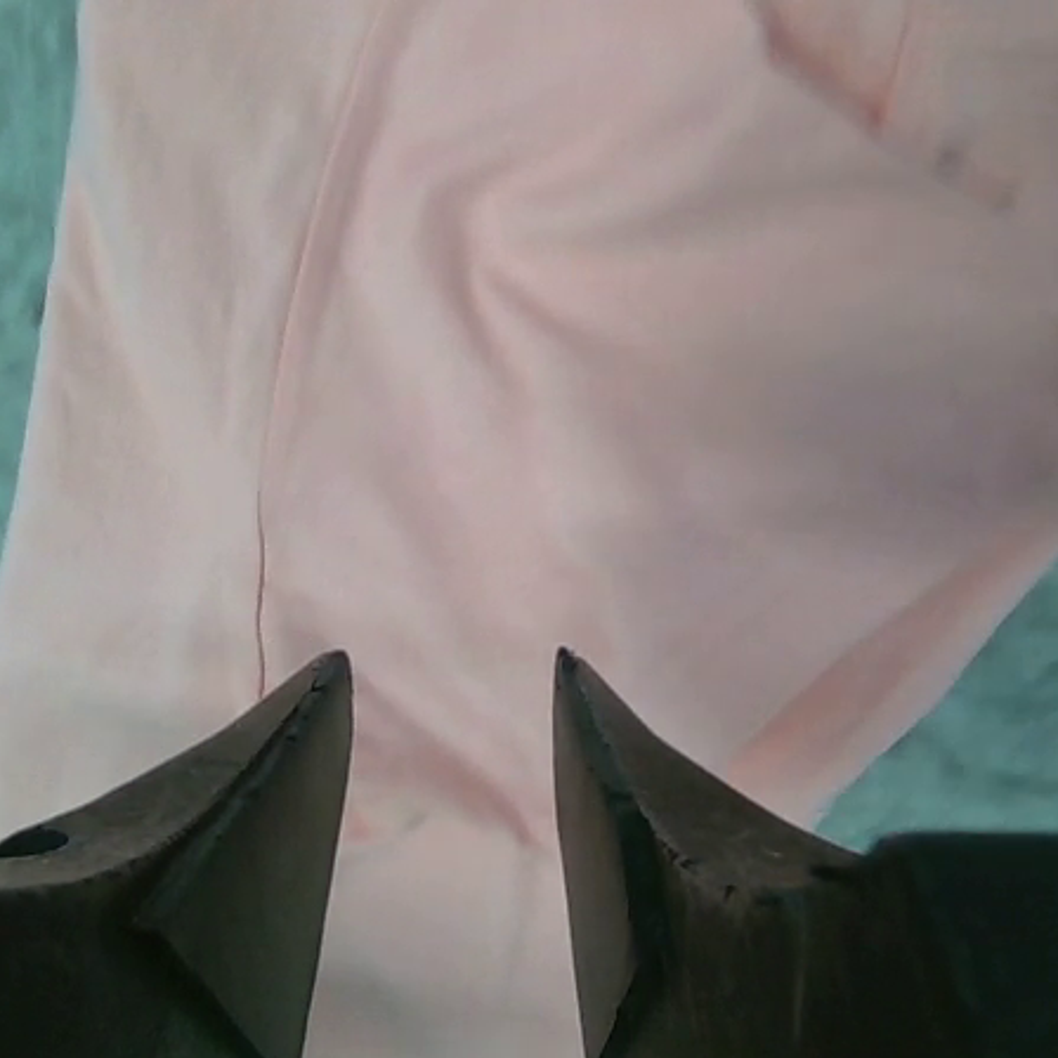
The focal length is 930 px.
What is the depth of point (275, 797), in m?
0.10
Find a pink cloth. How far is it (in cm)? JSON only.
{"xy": [707, 343], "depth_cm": 19.9}
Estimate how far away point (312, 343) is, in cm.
22.3
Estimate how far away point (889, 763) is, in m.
0.22
